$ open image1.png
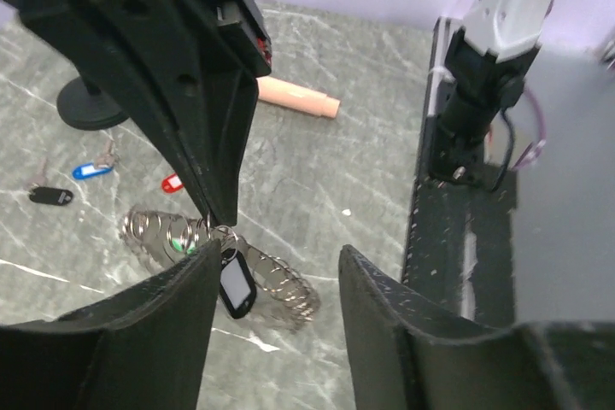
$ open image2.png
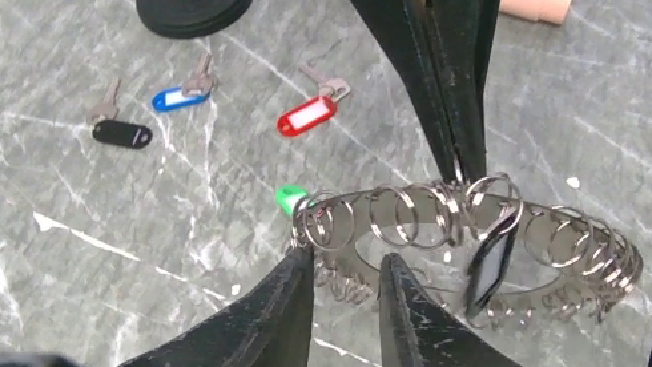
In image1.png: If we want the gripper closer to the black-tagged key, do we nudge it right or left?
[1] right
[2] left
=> [2]
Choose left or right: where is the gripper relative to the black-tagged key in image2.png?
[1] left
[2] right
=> [2]
